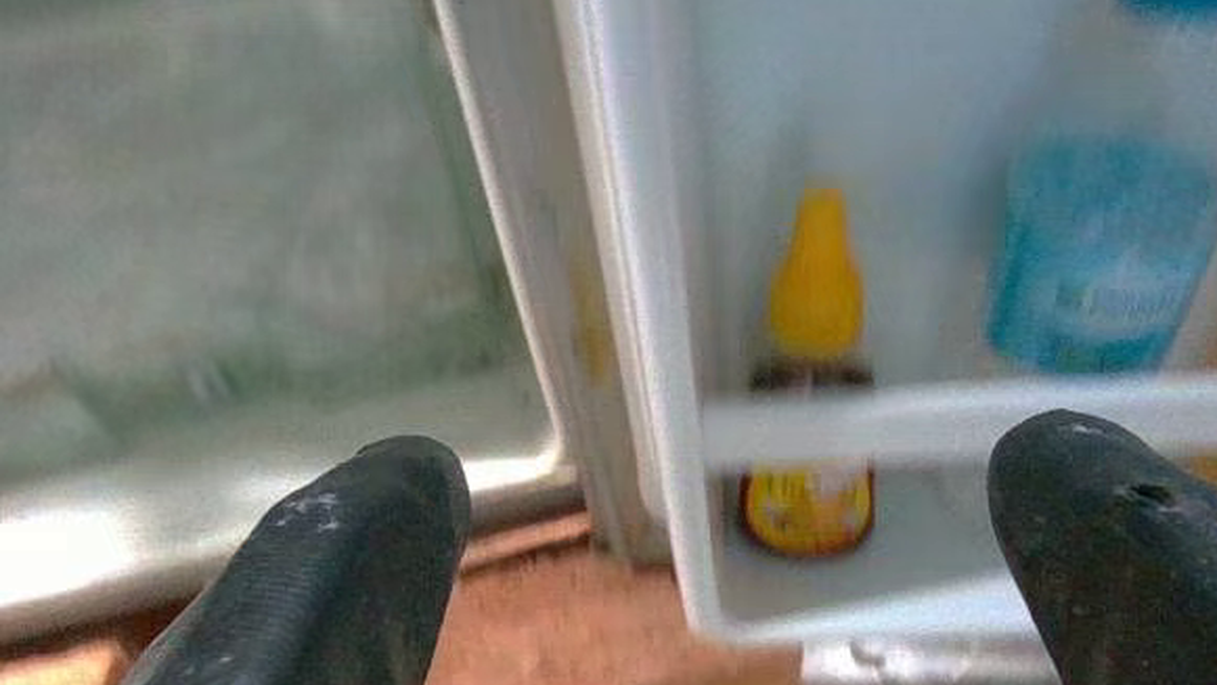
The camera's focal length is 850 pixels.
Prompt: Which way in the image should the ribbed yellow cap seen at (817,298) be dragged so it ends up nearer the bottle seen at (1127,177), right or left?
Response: Right.

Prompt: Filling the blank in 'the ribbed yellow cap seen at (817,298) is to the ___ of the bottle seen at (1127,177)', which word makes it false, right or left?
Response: Right.

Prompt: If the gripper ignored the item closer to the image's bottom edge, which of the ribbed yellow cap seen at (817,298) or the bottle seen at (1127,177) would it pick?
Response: The bottle.

